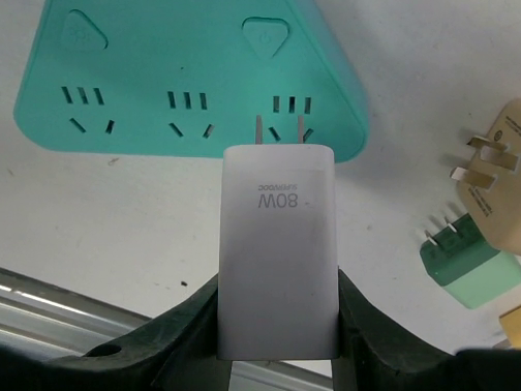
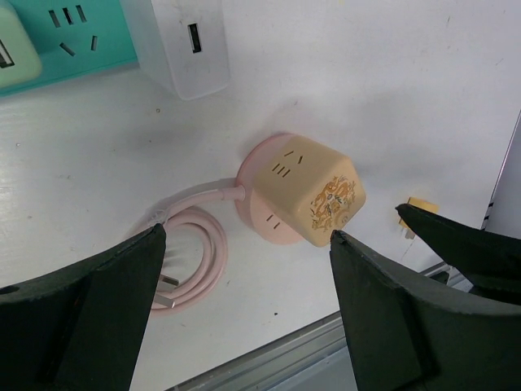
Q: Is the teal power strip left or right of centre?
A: left
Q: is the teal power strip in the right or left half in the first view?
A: left
